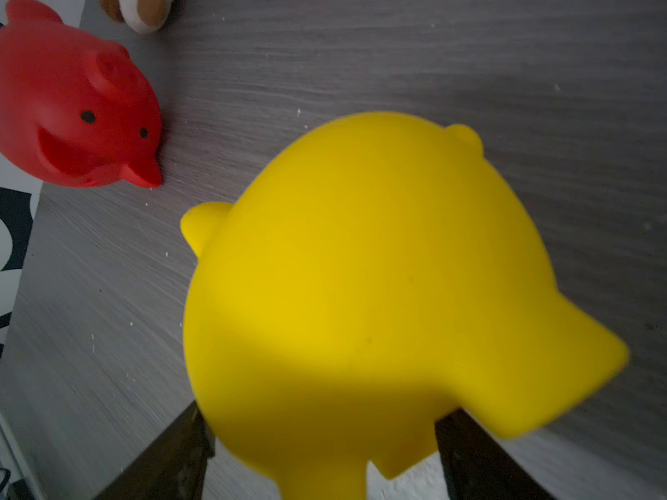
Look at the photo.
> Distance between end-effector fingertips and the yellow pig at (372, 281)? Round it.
Measured from the fingertips, the yellow pig is 6cm away.
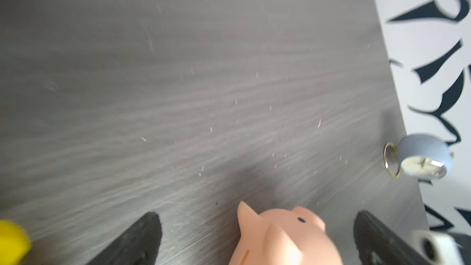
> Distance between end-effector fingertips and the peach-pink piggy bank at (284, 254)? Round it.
Measured from the fingertips, the peach-pink piggy bank at (284, 254) is 8cm away.
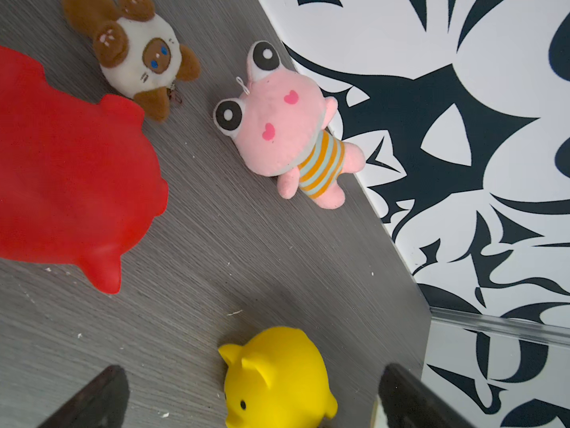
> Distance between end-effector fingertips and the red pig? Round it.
Measured from the fingertips, the red pig is 13cm away.
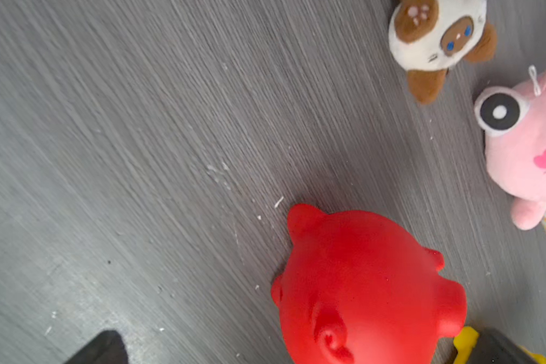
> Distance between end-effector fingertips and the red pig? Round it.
Measured from the fingertips, the red pig is 11cm away.
